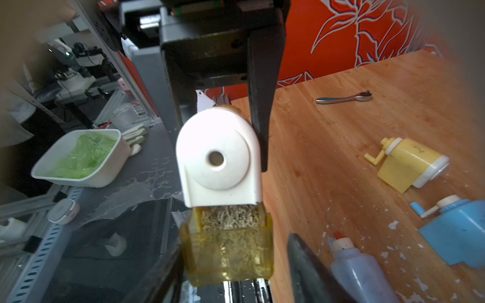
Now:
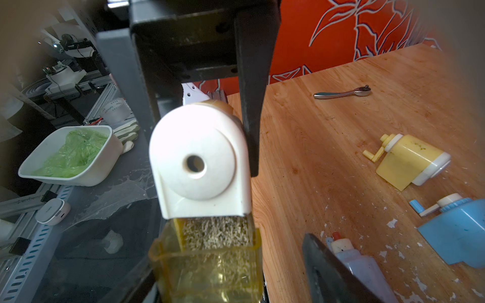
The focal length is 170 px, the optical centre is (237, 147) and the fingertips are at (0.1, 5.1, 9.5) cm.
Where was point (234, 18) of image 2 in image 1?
[247, 36]
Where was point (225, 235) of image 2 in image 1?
[238, 223]
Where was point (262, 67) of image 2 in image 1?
[271, 76]
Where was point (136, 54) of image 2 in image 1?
[165, 67]
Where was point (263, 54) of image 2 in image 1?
[271, 64]
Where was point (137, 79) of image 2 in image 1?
[165, 88]
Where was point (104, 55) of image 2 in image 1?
[137, 68]
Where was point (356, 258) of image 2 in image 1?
[356, 256]
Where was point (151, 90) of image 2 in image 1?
[175, 97]
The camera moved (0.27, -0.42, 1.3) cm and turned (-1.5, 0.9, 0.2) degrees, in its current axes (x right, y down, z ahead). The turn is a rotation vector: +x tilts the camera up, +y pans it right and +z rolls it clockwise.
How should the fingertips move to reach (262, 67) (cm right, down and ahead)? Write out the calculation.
Match in image 1: (271, 76)
Lens distortion: small
Without the rotation = (271, 76) rotated by (1.5, -0.9, -0.2) degrees = (268, 71)
Parallax in x = 268 - 262 = 6 px, too small to triangulate
Depth by eye ≈ 8.1 cm
Right of the camera ≈ 1.2 cm
Down from the camera ≈ -3.6 cm
Offset = (right, down, depth) - fingertips = (1.2, -3.6, 8.1) - (0.1, 5.1, 9.5) = (1.1, -8.7, -1.4) cm
Would closing now pinch that exact spot? no
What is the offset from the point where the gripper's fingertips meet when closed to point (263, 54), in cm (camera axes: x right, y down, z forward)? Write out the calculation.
Match in image 1: (271, 64)
Lens distortion: small
Without the rotation = (271, 64) rotated by (1.5, -0.9, -0.2) degrees = (268, 59)
Parallax in x = 268 - 263 = 5 px, too small to triangulate
Depth by eye ≈ 8.0 cm
Right of the camera ≈ 1.2 cm
Down from the camera ≈ -4.1 cm
Offset = (right, down, depth) - fingertips = (1.2, -4.1, 8.0) - (0.1, 5.1, 9.5) = (1.1, -9.2, -1.5) cm
Would closing now pinch that exact spot? no
